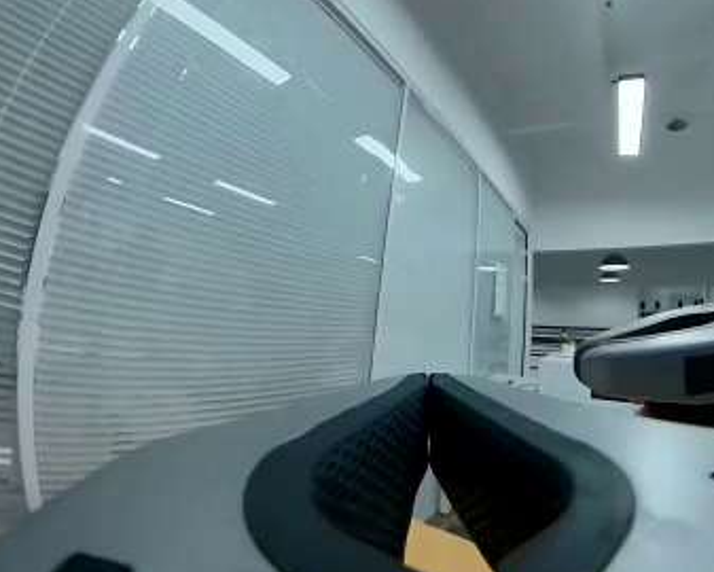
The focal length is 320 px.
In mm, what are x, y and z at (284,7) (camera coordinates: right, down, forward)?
(-306, -961, 887)

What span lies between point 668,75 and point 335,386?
3.997 m

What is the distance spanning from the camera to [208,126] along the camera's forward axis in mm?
794

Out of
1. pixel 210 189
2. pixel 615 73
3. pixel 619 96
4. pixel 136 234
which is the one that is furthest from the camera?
pixel 615 73

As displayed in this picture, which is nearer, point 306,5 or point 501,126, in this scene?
point 306,5

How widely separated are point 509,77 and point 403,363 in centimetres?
282.2

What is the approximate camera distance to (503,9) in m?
1.761

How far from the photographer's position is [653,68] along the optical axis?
180.6cm

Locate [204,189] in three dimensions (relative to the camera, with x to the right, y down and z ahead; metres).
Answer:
(-0.414, -0.242, 0.817)

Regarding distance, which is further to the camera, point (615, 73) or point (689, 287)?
point (689, 287)

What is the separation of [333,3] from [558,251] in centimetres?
382.3

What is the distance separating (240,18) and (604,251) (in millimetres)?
4426

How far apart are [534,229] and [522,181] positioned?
0.759 meters

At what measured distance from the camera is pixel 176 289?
79.1 centimetres

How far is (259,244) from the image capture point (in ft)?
3.148

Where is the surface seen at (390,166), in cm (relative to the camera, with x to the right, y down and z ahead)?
(14.7, -55.6, 141.6)

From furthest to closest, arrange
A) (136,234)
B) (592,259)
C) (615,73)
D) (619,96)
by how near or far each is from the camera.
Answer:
(592,259) > (615,73) > (619,96) > (136,234)

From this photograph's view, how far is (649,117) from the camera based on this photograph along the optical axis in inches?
94.59

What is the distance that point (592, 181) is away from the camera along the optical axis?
10.710 feet

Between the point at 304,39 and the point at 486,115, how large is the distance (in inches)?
80.21

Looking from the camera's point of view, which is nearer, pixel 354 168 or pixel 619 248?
pixel 354 168

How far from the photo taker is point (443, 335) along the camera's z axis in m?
1.873

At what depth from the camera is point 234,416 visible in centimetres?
91.9
